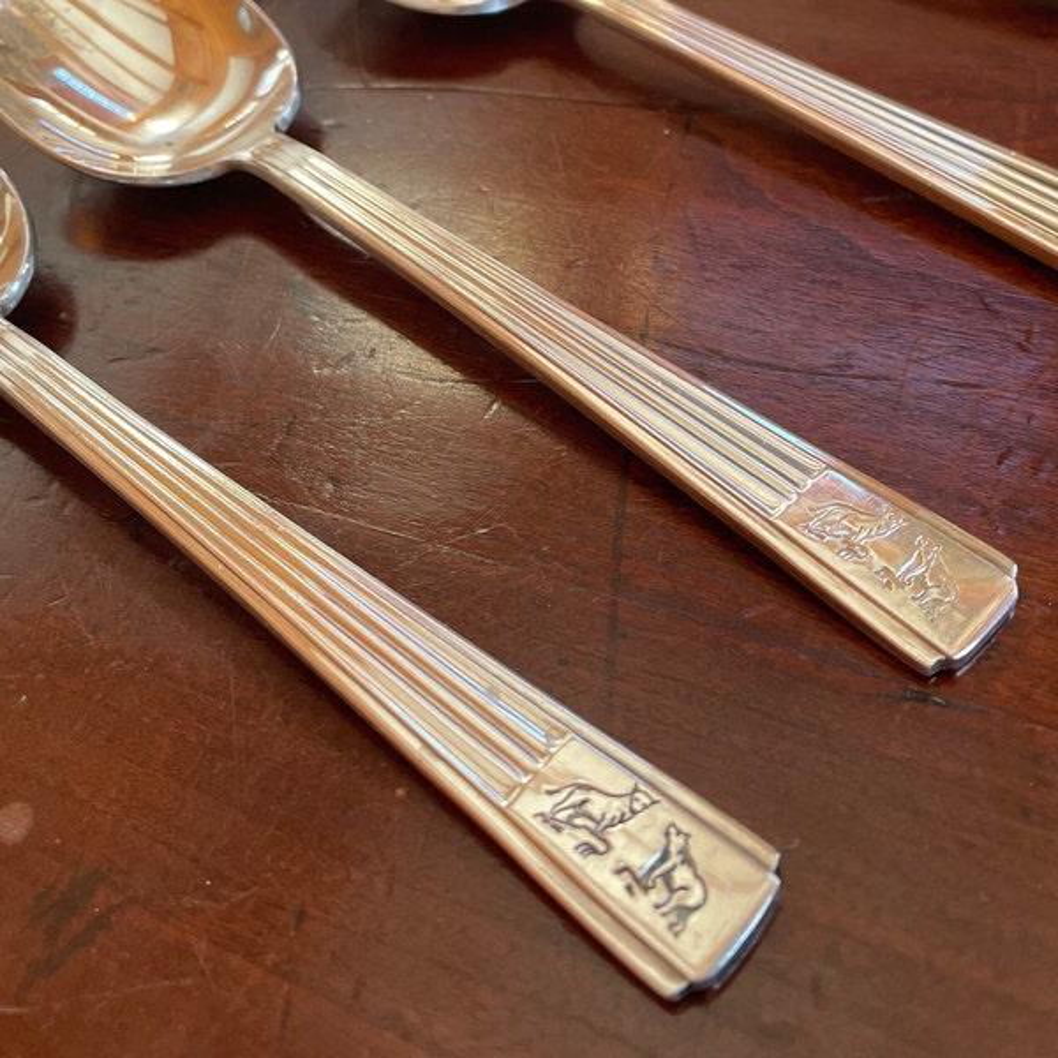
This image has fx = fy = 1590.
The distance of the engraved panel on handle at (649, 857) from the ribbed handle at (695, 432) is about 3.5 centimetres.
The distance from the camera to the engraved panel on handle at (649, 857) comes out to 10.6 centimetres.
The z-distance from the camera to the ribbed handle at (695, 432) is 12.5 centimetres.
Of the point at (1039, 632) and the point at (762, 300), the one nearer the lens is the point at (1039, 632).
